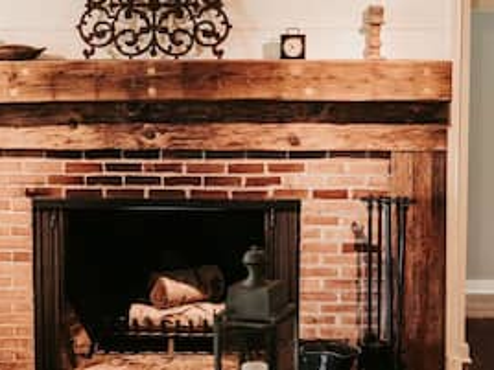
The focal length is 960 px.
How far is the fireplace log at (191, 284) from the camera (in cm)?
478.9
